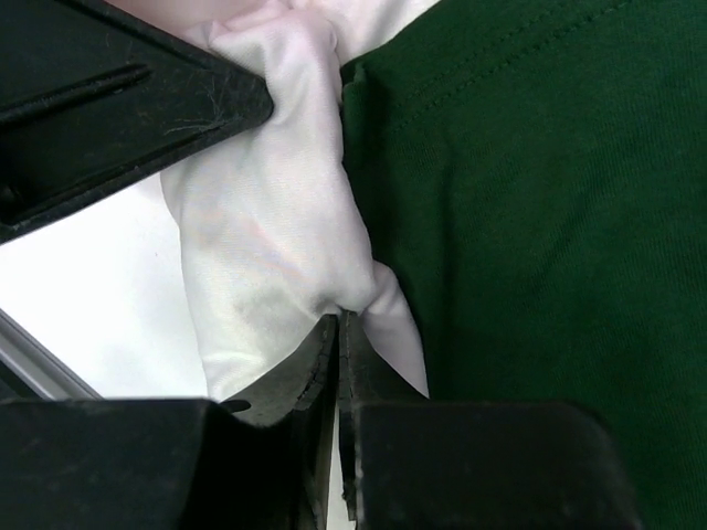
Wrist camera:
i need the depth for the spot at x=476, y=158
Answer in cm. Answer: 12.2
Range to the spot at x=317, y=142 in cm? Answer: 12.9
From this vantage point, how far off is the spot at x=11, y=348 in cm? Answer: 29.4
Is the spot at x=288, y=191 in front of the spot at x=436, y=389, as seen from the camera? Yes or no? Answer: yes
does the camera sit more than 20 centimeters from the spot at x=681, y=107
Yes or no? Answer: no
